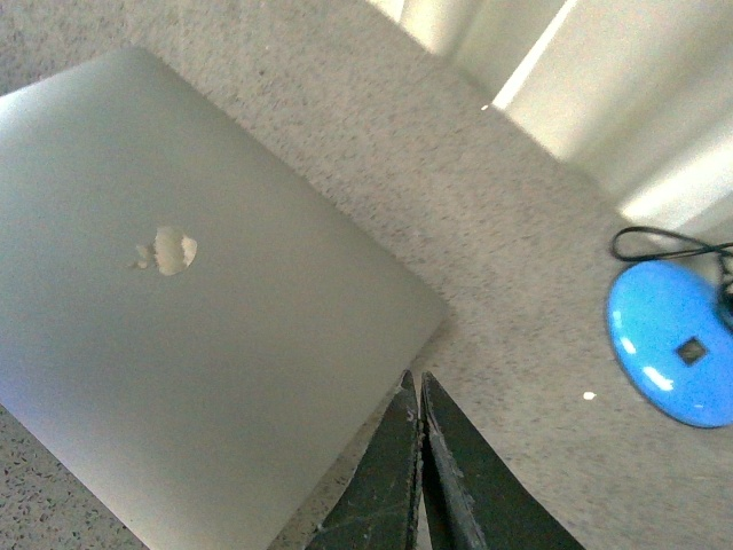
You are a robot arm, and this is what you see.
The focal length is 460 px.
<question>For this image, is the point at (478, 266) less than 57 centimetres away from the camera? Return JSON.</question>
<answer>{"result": true}</answer>
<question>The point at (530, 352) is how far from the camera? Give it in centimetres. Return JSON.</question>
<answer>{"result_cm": 32.6}</answer>
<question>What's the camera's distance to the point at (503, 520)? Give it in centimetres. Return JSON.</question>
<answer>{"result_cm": 6.1}</answer>
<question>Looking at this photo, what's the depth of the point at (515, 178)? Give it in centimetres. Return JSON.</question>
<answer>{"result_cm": 39.8}</answer>
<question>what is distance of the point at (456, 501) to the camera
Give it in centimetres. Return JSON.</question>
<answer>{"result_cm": 6.9}</answer>
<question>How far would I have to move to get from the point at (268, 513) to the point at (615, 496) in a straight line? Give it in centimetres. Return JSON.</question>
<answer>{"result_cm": 22.4}</answer>
